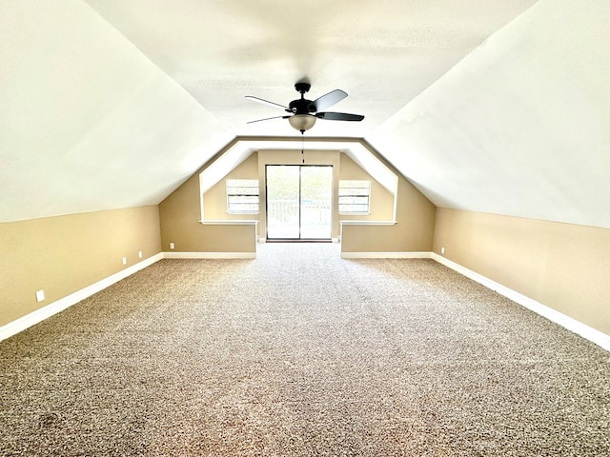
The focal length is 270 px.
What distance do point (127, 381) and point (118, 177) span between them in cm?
263

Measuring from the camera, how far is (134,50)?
2.16 metres

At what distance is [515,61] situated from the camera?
1.96 metres

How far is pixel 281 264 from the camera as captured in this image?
542cm

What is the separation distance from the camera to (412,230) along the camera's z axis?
588cm

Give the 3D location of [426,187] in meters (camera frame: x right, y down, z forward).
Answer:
(2.33, -0.79, 5.22)

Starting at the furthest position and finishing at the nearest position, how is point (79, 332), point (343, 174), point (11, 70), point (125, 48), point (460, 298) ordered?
point (343, 174), point (460, 298), point (79, 332), point (125, 48), point (11, 70)

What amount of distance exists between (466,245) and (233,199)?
602 cm

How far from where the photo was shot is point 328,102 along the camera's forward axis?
8.42ft

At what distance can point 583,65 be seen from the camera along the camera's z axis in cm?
165

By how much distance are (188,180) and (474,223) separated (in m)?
5.40

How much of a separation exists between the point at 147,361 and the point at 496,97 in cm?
373

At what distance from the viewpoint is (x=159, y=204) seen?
5.61 metres

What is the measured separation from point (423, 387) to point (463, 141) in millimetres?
2656

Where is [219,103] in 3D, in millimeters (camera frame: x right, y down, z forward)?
(-1091, -1603, 3490)

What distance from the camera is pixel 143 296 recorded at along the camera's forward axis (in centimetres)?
374

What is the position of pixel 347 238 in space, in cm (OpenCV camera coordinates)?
(91, 21, 584)

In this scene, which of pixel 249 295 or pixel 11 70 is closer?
pixel 11 70

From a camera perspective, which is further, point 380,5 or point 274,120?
point 274,120

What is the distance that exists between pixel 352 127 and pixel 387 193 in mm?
3877

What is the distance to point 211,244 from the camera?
5.76 meters

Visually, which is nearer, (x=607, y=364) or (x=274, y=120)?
(x=607, y=364)

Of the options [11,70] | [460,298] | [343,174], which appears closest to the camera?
[11,70]
